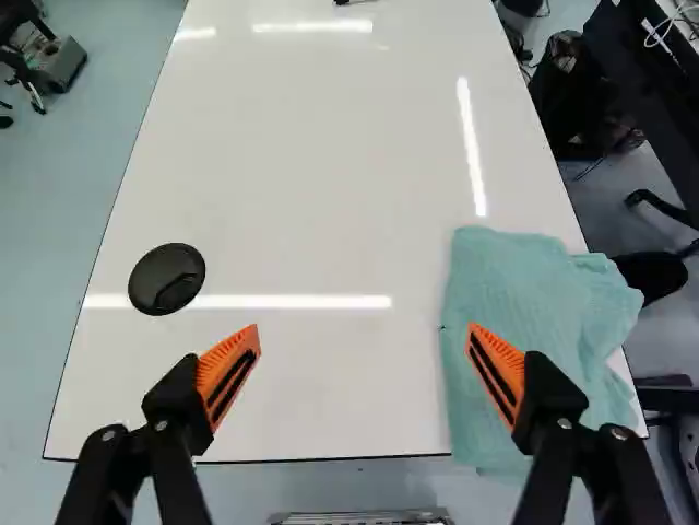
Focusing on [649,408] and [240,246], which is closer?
[240,246]

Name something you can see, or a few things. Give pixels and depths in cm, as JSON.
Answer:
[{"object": "round black cap", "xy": [166, 280], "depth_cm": 30.3}, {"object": "towel", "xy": [536, 306], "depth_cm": 25.5}]

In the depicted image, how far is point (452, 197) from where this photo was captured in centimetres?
33.7

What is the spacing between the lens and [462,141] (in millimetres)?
369

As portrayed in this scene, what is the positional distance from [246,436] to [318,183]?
0.300 metres

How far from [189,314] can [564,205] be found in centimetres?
47.6

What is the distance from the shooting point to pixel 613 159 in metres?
1.344

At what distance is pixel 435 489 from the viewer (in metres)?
0.843

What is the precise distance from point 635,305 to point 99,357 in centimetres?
57.1

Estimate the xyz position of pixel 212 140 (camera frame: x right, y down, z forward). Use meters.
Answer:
(-0.214, -0.193, 0.376)

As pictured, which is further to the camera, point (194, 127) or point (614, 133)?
point (614, 133)

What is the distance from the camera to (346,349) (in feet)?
0.902

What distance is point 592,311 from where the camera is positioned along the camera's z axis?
0.866 ft

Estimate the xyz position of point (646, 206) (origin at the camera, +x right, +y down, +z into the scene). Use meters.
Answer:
(1.412, -0.331, 1.237)

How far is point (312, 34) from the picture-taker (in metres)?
0.456

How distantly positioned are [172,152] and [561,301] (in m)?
0.527

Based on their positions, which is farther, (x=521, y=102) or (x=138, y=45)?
(x=138, y=45)

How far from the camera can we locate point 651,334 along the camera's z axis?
40.58 inches
